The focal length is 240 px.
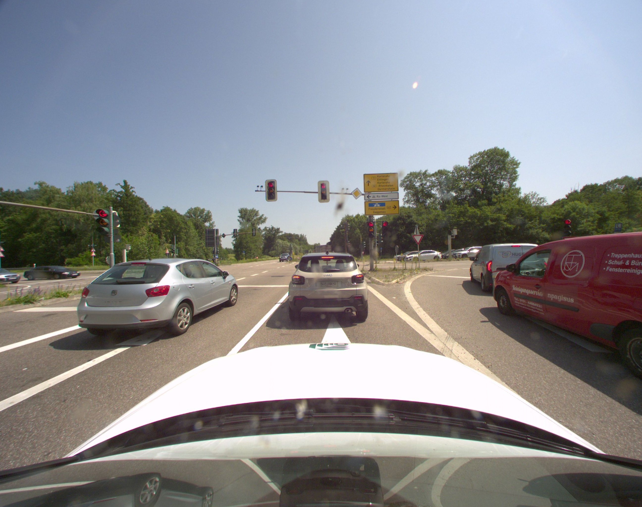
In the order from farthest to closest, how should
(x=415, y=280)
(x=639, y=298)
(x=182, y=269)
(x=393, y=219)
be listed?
(x=393, y=219) > (x=415, y=280) > (x=182, y=269) > (x=639, y=298)

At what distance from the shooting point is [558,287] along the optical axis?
4046mm

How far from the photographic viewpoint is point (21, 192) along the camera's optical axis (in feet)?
244

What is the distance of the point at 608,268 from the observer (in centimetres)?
326

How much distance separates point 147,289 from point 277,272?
51.4 feet

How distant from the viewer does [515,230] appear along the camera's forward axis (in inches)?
1788

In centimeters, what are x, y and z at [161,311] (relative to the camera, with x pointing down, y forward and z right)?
(101, 417, -285)

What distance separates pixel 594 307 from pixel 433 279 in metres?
9.37

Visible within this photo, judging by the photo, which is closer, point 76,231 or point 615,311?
point 615,311

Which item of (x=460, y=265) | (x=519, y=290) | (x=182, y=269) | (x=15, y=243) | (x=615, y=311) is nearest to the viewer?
(x=615, y=311)

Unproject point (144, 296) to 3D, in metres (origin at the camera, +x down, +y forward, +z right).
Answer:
(0.74, 4.11, -3.10)

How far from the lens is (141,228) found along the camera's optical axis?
213 feet

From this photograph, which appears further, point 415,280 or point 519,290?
point 415,280

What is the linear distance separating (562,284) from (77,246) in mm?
85235

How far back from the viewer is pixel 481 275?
9.45 metres

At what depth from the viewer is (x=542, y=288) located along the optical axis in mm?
4417

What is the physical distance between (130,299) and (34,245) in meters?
85.8

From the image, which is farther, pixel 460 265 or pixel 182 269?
pixel 460 265

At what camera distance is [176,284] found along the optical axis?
4390 mm

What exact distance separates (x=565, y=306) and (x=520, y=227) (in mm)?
52737

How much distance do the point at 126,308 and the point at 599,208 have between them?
7431 cm

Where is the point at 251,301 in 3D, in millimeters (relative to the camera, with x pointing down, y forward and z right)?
(1563, 7730, -2397)

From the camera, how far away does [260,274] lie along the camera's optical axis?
709 inches
